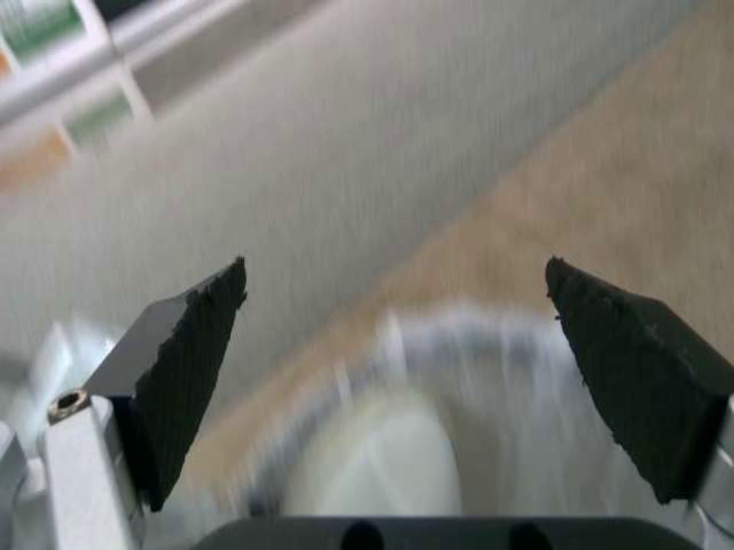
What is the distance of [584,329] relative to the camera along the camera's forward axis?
0.100 metres

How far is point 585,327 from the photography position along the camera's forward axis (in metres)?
0.099

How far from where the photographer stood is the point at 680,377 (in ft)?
0.231

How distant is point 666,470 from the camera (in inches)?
2.93

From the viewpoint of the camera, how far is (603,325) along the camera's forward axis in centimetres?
9.3

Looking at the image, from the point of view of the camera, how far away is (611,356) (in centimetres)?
8.9

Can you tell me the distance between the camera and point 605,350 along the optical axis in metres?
0.091

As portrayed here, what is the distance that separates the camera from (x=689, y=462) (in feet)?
0.229

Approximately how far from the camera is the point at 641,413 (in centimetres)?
8.0
